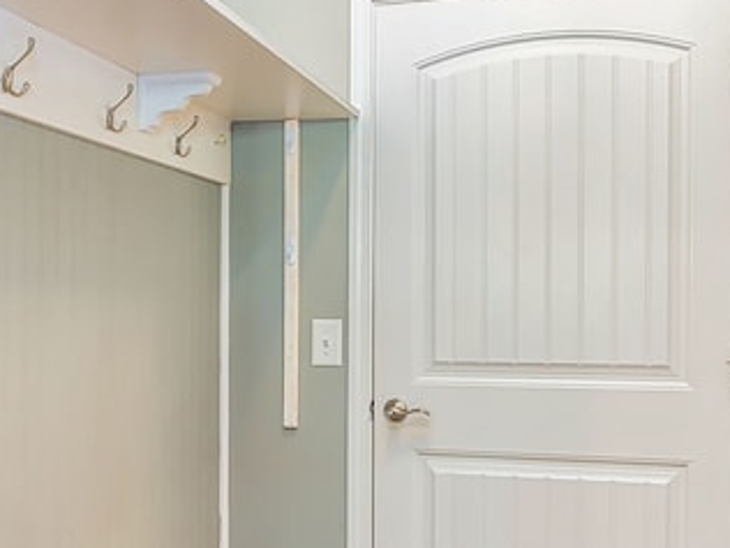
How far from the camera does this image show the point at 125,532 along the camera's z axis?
1.86 m

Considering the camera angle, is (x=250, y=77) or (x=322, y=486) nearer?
(x=250, y=77)

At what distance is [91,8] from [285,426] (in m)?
1.24

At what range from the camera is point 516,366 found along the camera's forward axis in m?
2.19

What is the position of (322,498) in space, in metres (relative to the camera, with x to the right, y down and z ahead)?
(-0.12, 0.62, 2.30)

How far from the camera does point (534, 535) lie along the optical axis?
2.16 meters

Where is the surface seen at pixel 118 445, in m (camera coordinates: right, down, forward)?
(-0.54, 0.38, 1.85)

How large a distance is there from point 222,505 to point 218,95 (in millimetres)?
1108

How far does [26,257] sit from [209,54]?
54 centimetres

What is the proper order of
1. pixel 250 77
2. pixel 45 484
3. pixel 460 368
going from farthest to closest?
pixel 460 368 → pixel 250 77 → pixel 45 484

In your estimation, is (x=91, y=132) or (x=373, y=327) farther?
(x=373, y=327)

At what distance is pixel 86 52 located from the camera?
171cm

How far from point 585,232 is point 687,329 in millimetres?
348

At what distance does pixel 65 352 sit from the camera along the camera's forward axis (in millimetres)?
1679

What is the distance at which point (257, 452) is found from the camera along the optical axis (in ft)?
7.67

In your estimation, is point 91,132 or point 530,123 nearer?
point 91,132

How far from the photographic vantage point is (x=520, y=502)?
2176 mm

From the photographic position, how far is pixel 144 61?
5.86 feet

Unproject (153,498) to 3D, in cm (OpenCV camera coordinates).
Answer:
(-50, 54, 199)

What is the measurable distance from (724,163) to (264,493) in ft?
4.85

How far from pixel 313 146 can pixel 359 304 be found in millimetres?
450

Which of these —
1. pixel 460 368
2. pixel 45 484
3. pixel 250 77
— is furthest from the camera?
pixel 460 368

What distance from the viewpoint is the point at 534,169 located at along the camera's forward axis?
2197 mm
